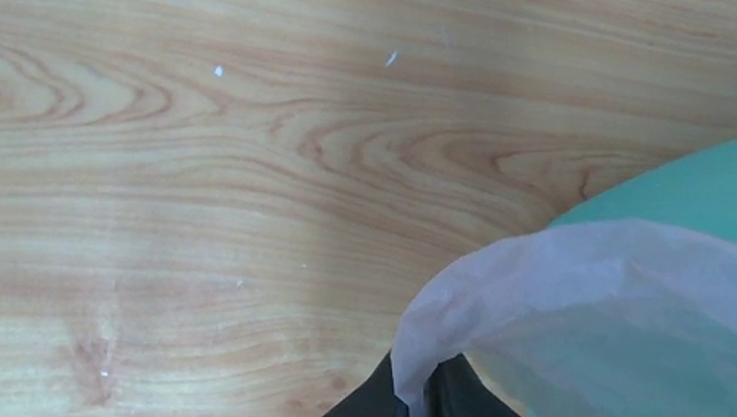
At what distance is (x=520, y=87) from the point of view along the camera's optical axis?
0.848 ft

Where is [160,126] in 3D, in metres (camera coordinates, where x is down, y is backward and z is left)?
(-0.029, -0.241, 0.074)

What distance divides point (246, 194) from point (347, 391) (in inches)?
3.41

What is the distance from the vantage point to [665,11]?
266 mm

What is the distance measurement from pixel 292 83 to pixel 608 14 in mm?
132

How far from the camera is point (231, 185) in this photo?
245 mm

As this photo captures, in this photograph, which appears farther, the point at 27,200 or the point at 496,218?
the point at 496,218

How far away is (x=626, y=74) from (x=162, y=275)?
203 mm

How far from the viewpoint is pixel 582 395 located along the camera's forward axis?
0.622 ft

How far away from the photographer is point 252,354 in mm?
247

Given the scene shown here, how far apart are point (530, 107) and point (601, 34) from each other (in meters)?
0.043

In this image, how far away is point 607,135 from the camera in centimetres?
26.4

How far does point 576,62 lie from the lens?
0.857ft

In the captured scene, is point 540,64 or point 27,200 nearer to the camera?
point 27,200

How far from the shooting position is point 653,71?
0.266 meters

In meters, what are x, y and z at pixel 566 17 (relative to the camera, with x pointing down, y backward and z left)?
(-0.077, -0.260, -0.080)

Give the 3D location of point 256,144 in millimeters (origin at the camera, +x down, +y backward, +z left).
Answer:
(-23, -245, 41)

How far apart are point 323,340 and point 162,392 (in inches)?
2.49

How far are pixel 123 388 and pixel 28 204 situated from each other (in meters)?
0.074

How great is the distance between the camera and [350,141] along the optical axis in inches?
9.85
